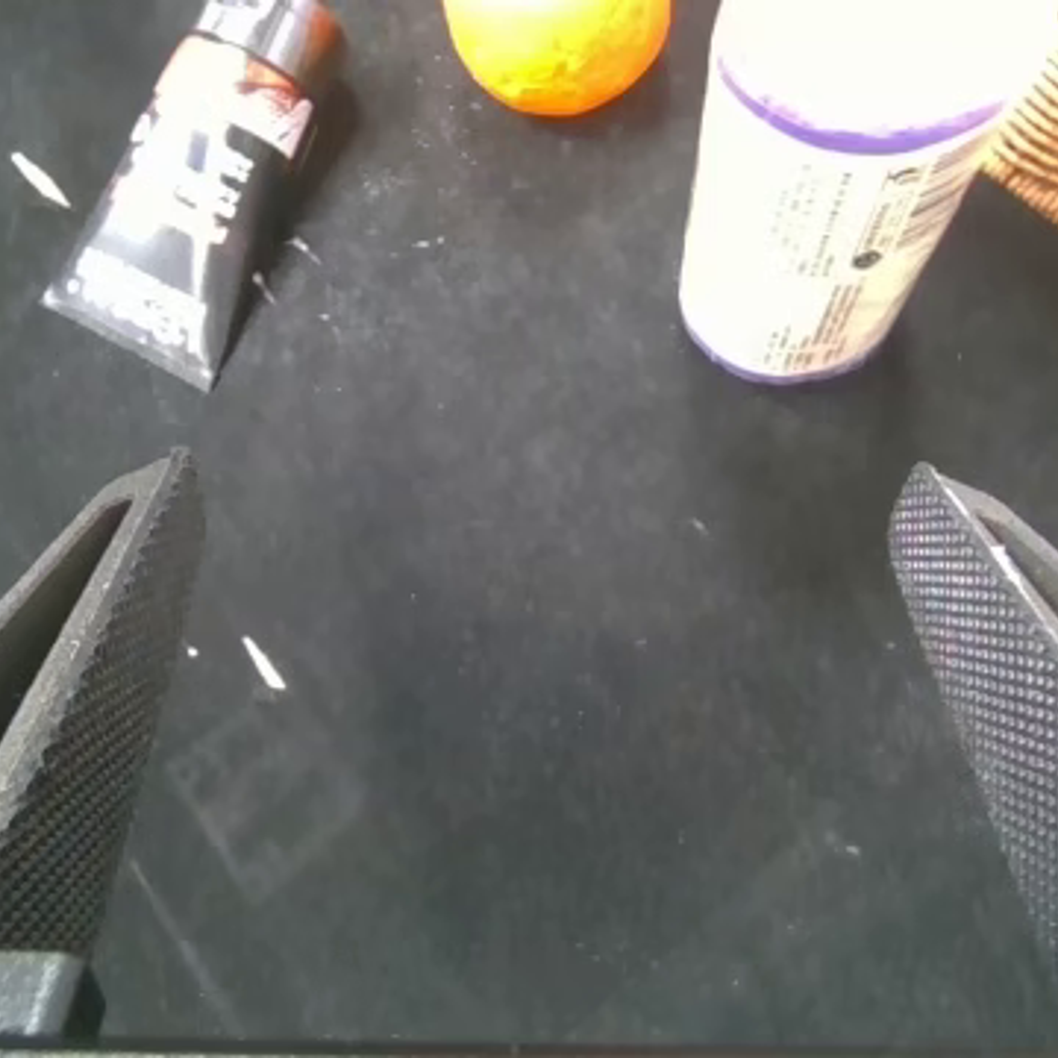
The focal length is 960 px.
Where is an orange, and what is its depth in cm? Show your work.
Pixel: (556, 54)
Opposite edges: (462, 58), (653, 58)
Size in pixels = 653 − 462 = 191 px
True size ≈ 6.1 cm
Depth = focal length × true size / size in pixels = 960 × 6.1 / 191 = 30.7 cm
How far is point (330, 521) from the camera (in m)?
0.30
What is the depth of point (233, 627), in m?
0.29
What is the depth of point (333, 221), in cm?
32.9
